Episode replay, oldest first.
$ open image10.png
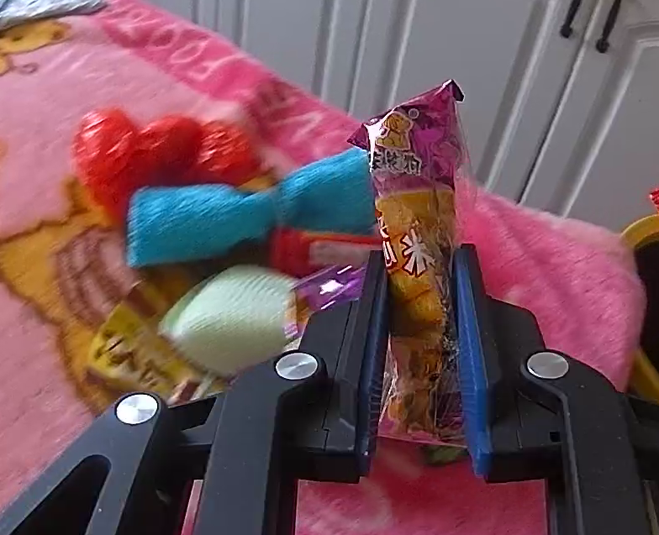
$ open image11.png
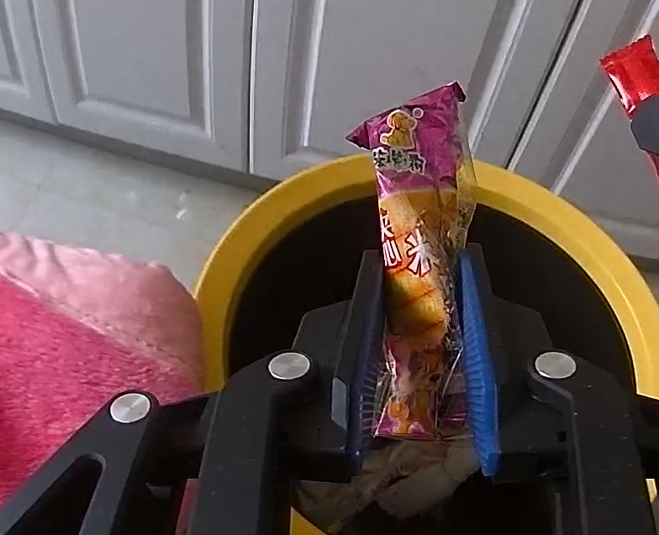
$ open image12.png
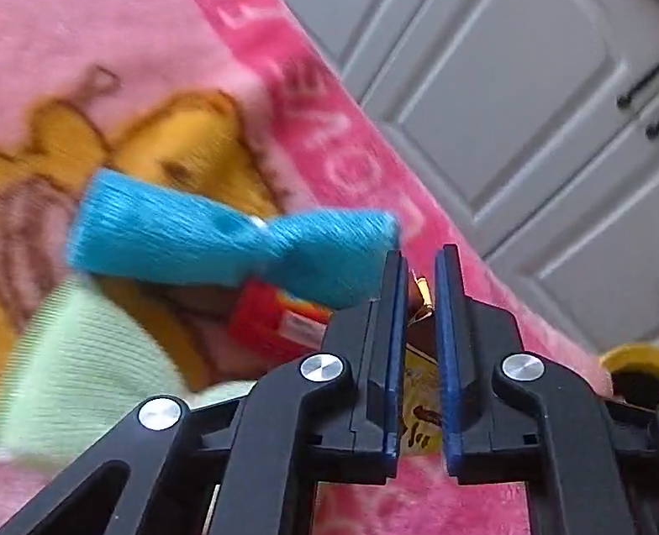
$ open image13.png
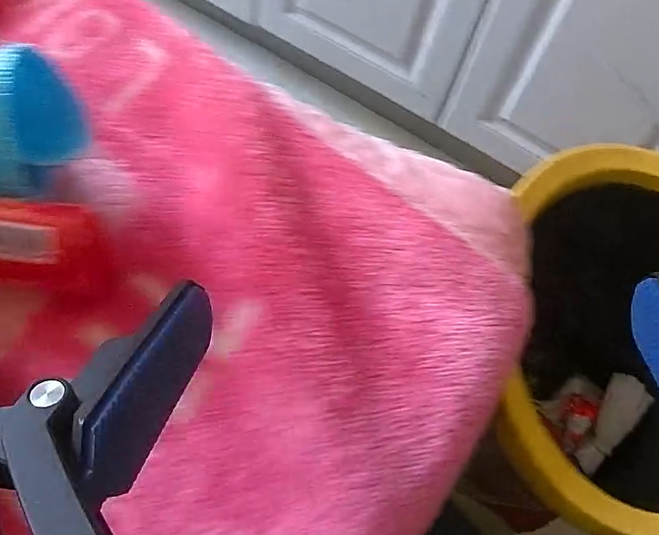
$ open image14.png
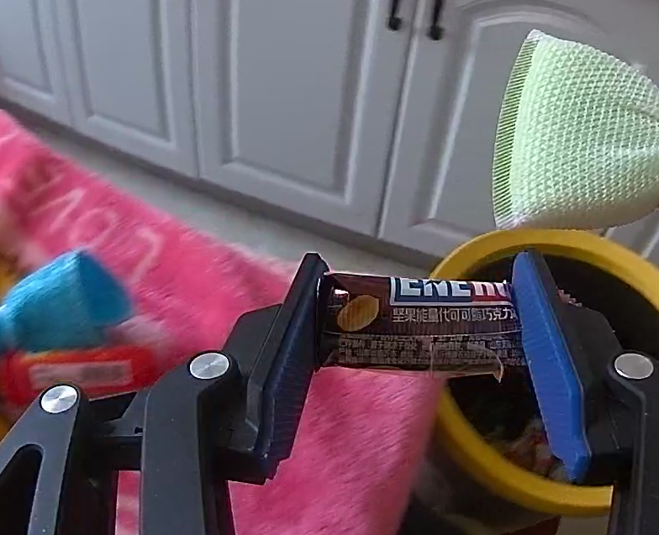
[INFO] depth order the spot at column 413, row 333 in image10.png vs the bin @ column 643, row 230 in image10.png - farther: the bin @ column 643, row 230 in image10.png
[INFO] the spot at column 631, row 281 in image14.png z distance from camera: 437mm
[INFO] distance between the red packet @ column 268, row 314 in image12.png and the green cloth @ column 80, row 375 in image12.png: 89mm
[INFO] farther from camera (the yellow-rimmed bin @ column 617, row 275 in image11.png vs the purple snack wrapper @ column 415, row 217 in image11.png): the yellow-rimmed bin
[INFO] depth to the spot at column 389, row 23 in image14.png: 681mm
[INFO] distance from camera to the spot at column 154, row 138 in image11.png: 843mm
